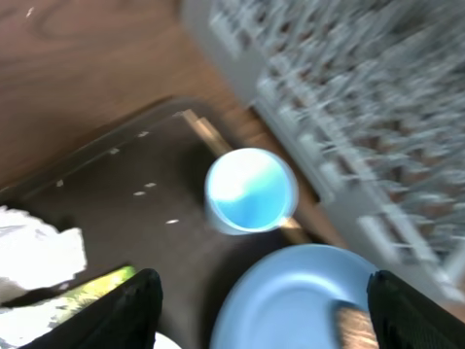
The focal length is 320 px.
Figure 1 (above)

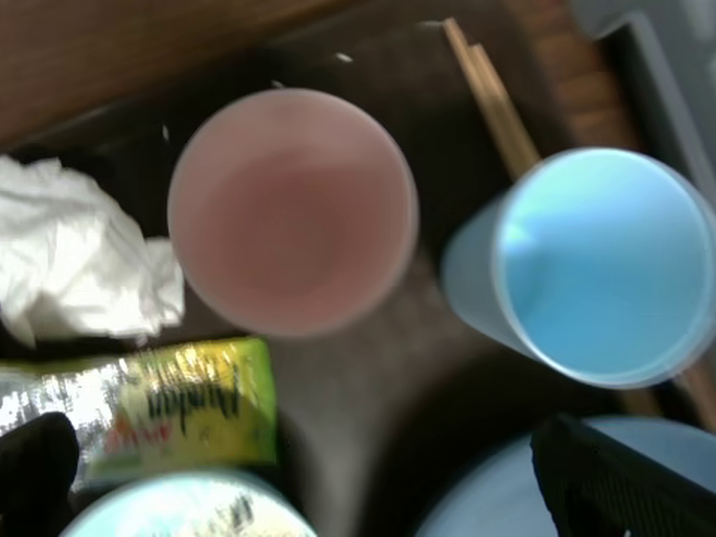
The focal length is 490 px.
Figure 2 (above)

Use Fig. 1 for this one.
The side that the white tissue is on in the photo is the left.
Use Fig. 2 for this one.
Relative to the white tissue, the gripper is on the right.
